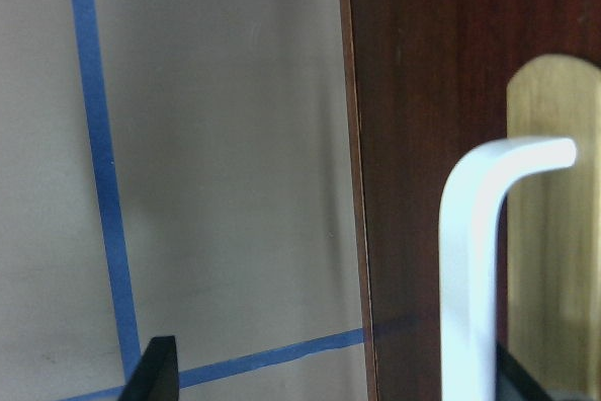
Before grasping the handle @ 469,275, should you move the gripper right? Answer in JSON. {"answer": true}
